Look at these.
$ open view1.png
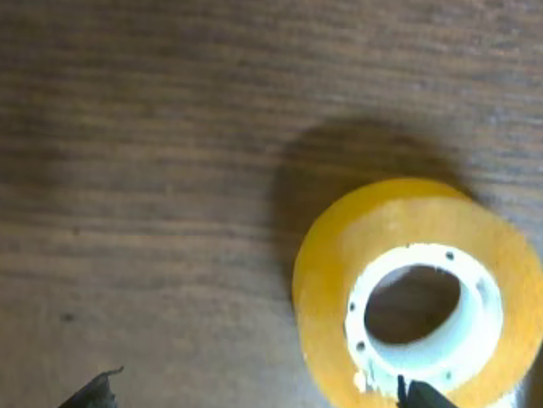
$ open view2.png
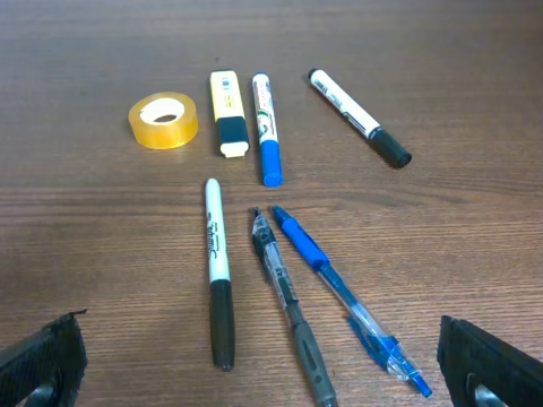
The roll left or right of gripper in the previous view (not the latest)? right
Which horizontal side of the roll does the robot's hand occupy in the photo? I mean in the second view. right
